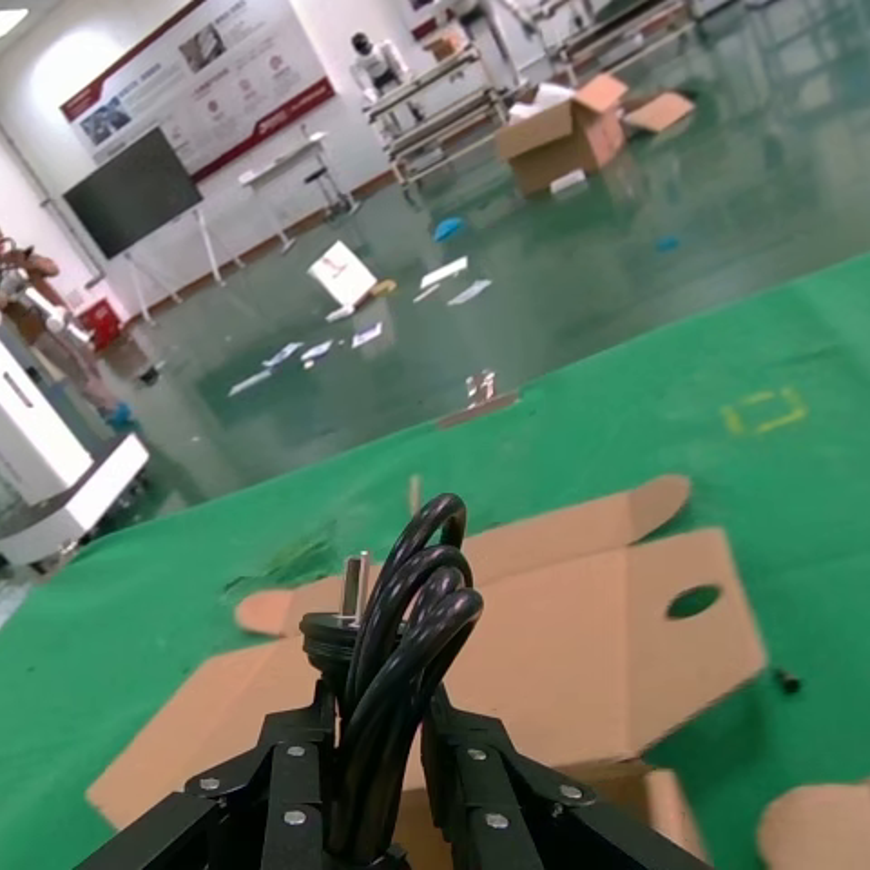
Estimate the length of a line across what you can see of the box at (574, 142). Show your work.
Actual size ≈ 39.4 cm
Endpoints: (554, 105), (591, 172)
Size in the image = √((591 - 554)² + (172 - 105)²) = 77 px
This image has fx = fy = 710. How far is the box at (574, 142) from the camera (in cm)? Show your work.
Distance from the camera = focal length · actual size / size in the image = 710 · 39.4 / 77 = 363.3 cm
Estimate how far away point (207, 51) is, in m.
6.414
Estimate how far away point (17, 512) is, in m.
3.151
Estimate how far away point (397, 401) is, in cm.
280.2
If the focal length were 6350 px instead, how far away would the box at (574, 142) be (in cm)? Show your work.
Distance from the camera = focal length · actual size / size in the image = 6350 · 39.4 / 77 = 3249.2 cm
